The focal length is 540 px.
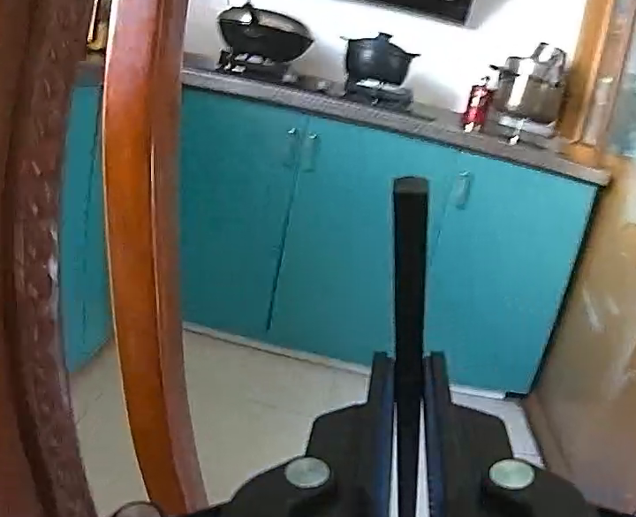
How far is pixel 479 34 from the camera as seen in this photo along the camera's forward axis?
1.735 metres

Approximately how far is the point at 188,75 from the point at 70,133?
471mm

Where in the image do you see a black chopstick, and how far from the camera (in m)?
[406,373], 0.120 m

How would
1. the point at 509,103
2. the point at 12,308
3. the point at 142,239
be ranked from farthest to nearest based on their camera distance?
1. the point at 509,103
2. the point at 142,239
3. the point at 12,308

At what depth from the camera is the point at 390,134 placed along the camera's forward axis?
4.605 feet

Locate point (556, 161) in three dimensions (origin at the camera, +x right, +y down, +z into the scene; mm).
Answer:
(644, -265, 1363)

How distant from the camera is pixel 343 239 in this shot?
1.505 m

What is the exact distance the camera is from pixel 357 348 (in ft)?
5.275

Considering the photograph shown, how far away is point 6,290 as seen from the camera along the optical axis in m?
0.153

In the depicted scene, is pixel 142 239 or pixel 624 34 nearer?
pixel 142 239

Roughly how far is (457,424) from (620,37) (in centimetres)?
176.8

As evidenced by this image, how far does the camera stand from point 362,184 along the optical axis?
1.452 meters

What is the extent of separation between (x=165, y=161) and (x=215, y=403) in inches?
46.91

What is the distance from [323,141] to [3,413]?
1334mm

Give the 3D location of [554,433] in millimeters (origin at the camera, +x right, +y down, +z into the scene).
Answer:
(642, 498, 1357)

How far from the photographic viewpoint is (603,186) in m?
1.382

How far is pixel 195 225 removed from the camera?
5.061 feet

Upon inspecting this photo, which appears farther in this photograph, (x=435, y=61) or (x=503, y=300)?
(x=435, y=61)
